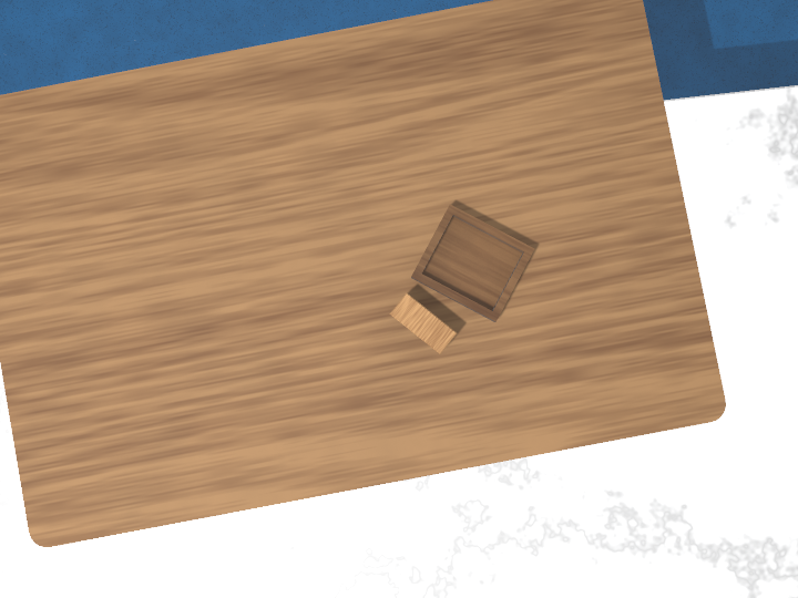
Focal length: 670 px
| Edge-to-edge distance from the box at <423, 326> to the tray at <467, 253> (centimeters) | 1.4 |
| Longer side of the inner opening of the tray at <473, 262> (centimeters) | 6.7 |
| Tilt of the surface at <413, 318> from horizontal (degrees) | 0 |
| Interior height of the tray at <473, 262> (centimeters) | 0.8 |
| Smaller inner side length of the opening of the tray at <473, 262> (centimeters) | 5.6 |
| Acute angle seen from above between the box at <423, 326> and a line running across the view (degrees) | 39 |
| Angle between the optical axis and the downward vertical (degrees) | 2 |
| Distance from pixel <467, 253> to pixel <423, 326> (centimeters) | 7.4 |
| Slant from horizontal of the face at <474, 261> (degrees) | 0 |
